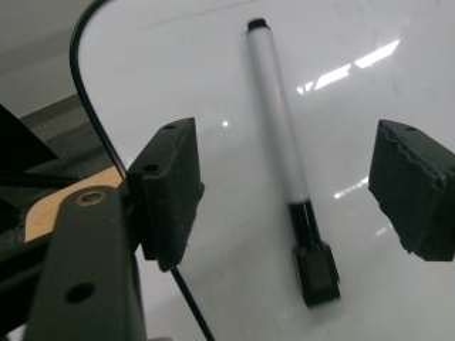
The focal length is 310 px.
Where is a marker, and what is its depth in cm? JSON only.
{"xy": [319, 273], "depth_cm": 13.7}
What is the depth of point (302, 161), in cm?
13.7
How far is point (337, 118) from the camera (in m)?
0.14
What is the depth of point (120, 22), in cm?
12.4
